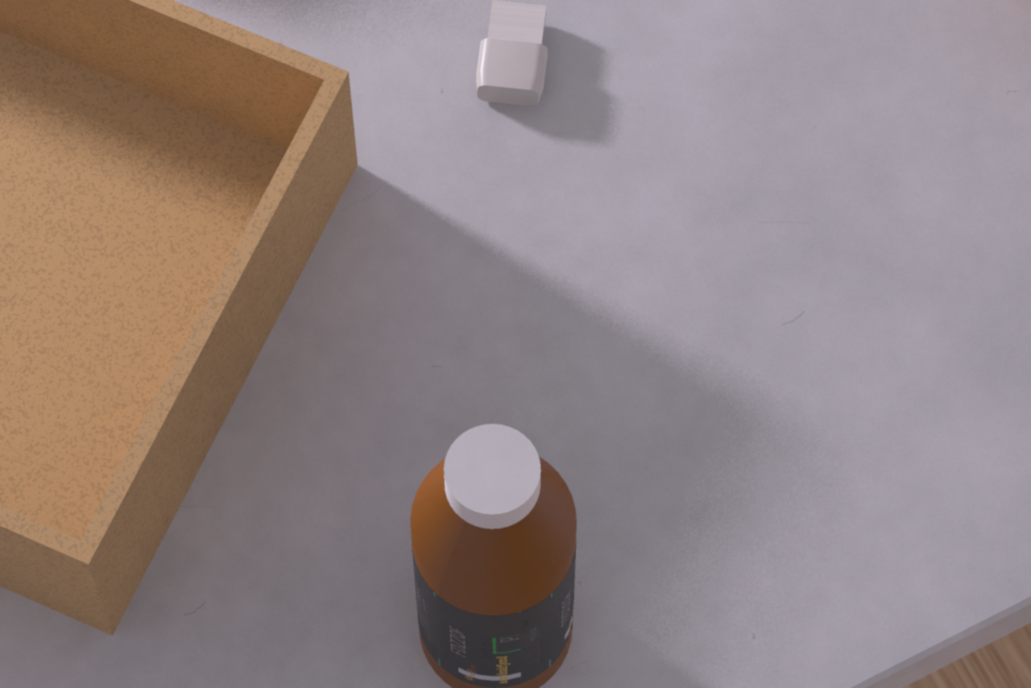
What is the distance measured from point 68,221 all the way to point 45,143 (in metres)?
0.033

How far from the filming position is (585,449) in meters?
1.282

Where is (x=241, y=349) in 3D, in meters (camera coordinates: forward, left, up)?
(1.268, 0.097, -0.002)

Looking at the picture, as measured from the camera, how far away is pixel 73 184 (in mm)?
1320

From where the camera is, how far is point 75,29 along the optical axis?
1312 mm

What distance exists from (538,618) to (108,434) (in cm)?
19.4

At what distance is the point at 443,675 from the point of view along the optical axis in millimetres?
1242

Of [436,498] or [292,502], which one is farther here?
[292,502]

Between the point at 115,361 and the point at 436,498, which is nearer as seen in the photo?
the point at 436,498

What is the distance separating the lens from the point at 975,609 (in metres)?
1.258

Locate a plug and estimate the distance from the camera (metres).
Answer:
(513, 55), 1.327 metres

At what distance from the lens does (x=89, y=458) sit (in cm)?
127.8

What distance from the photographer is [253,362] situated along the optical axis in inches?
50.90

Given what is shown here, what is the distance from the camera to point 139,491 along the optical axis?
1212 mm

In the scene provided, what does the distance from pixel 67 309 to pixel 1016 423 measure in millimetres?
344

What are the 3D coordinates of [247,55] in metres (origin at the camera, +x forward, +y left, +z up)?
(1.266, 0.094, 0.102)
